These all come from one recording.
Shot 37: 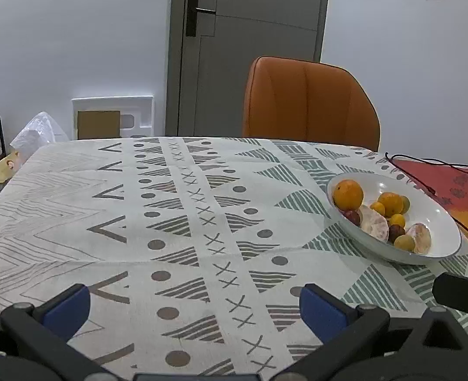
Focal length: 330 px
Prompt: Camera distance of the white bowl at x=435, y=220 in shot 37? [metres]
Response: 0.416 metres

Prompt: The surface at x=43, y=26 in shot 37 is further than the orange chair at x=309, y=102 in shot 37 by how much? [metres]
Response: 0.403 metres

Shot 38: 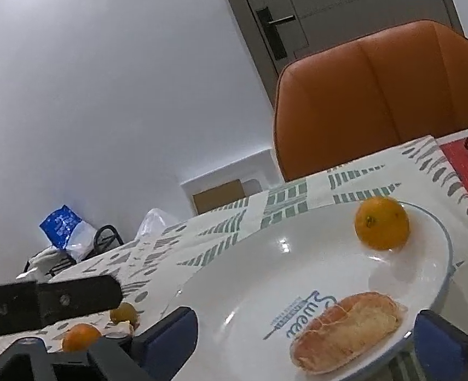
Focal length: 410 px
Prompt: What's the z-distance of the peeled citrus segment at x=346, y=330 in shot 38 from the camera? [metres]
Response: 0.217 metres

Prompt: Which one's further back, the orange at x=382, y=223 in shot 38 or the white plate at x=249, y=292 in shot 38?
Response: the white plate

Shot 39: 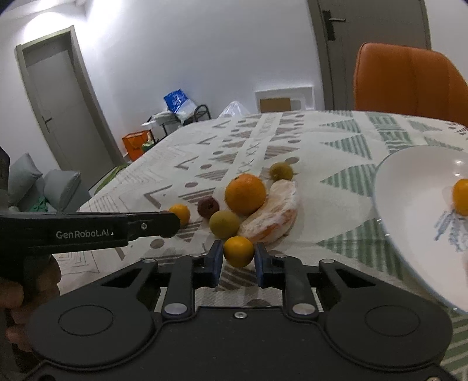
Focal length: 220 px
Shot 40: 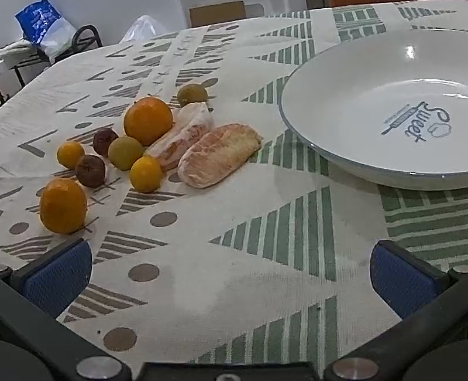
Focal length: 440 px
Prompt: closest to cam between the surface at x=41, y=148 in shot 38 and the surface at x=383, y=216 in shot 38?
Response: the surface at x=383, y=216 in shot 38

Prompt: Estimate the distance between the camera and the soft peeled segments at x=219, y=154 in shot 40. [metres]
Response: 0.312 metres

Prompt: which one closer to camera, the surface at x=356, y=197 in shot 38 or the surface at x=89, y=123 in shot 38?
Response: the surface at x=356, y=197 in shot 38

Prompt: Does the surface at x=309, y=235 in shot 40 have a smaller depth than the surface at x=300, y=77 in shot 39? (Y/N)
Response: Y

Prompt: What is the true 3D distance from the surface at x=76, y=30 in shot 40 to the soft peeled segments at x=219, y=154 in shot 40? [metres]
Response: 1.924 metres

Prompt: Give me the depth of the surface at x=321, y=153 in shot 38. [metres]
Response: 0.742 metres

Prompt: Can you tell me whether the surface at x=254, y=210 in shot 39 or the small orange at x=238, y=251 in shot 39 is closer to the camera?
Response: the small orange at x=238, y=251 in shot 39

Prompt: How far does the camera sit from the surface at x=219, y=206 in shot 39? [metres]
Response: 0.242 metres

